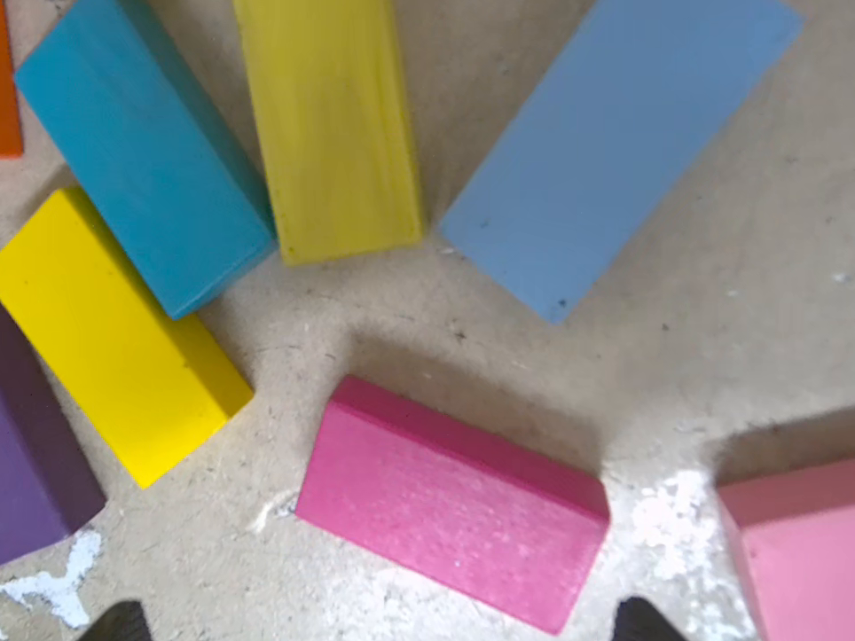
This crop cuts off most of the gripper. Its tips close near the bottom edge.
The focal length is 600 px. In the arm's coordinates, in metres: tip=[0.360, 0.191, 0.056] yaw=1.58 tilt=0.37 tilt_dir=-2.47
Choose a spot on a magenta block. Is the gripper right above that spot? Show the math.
Magenta block: pixel (448, 502)
Going straight down, the gripper lands at: (411, 526)
Offset right in the picture ≈ 0.007 m
Offset up in the picture ≈ 0.007 m
Picture right, in the arm's axes = (cos(yaw), sin(yaw)) = (cos(1.58), sin(1.58)) = (-0.009, 1.000)
Picture up, in the arm's axes = (-sin(yaw), cos(yaw)) = (-1.000, -0.009)
Move = offset right × picture right + offset up × picture up = 0.007 × (-0.009, 1.000) + 0.007 × (-1.000, -0.009) = (-0.007, 0.007) m
Target = tip + move = (0.360, 0.191) + (-0.007, 0.007) = (0.353, 0.198) m
Length of the move = √((-0.007)² + 0.007²) = 0.010 m
Lined up (within 0.02 m)? 0.010 < 0.02, so yes
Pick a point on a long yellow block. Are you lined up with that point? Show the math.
Long yellow block: pixel (310, 13)
Going straight down, the gripper lands at: (411, 526)
Offset right in the picture ≈ -0.021 m
Offset up in the picture ≈ 0.095 m
Picture right, in the arm's axes = (cos(yaw), sin(yaw)) = (cos(1.58), sin(1.58)) = (-0.009, 1.000)
Picture up, in the arm's axes = (-sin(yaw), cos(yaw)) = (-1.000, -0.009)
Move = offset right × picture right + offset up × picture up = -0.021 × (-0.009, 1.000) + 0.095 × (-1.000, -0.009) = (-0.095, -0.022) m
Target = tip + move = (0.360, 0.191) + (-0.095, -0.022) = (0.265, 0.169) m
Length of the move = √((-0.095)² + (-0.022)²) = 0.098 m
Lined up (within 0.02 m)? 0.098 ≥ 0.02, so no
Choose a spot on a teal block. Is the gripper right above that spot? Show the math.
Teal block: pixel (145, 151)
Going straight down, the gripper lands at: (411, 526)
Offset right in the picture ≈ -0.056 m
Offset up in the picture ≈ 0.072 m
Picture right, in the arm's axes = (cos(yaw), sin(yaw)) = (cos(1.58), sin(1.58)) = (-0.009, 1.000)
Picture up, in the arm's axes = (-sin(yaw), cos(yaw)) = (-1.000, -0.009)
Move = offset right × picture right + offset up × picture up = -0.056 × (-0.009, 1.000) + 0.072 × (-1.000, -0.009) = (-0.071, -0.057) m
Target = tip + move = (0.360, 0.191) + (-0.071, -0.057) = (0.289, 0.134) m
Length of the move = √((-0.071)² + (-0.057)²) = 0.091 m
Lined up (within 0.02 m)? 0.091 ≥ 0.02, so no
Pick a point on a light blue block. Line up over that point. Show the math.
Light blue block: pixel (622, 123)
Going straight down, the gripper lands at: (411, 526)
Offset right in the picture ≈ 0.035 m
Offset up in the picture ≈ 0.076 m
Picture right, in the arm's axes = (cos(yaw), sin(yaw)) = (cos(1.58), sin(1.58)) = (-0.009, 1.000)
Picture up, in the arm's axes = (-sin(yaw), cos(yaw)) = (-1.000, -0.009)
Move = offset right × picture right + offset up × picture up = 0.035 × (-0.009, 1.000) + 0.076 × (-1.000, -0.009) = (-0.076, 0.034) m
Target = tip + move = (0.360, 0.191) + (-0.076, 0.034) = (0.284, 0.225) m
Length of the move = √((-0.076)² + 0.034²) = 0.083 m
Lined up before the move (within 0.02 m)? 0.083 ≥ 0.02, so no
